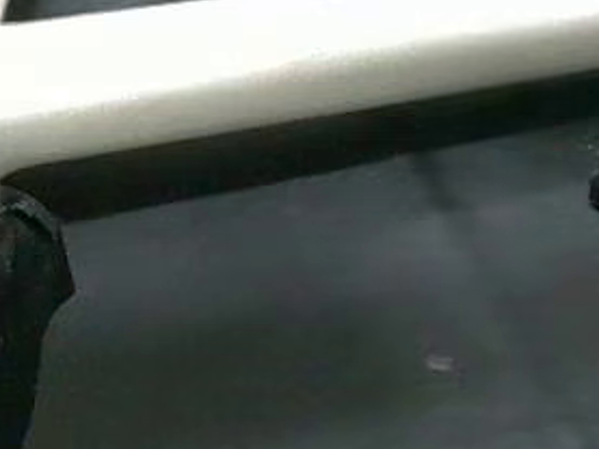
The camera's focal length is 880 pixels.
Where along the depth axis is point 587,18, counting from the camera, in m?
About 0.221 metres from the camera.

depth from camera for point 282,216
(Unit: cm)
I'd estimate 26.4 centimetres.

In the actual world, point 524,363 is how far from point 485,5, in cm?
My estimate is 9.0 centimetres.

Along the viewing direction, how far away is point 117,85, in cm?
The depth is 21.3 centimetres.

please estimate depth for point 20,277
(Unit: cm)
Roughly 9.1 centimetres.

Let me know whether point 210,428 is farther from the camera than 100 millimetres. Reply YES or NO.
YES.

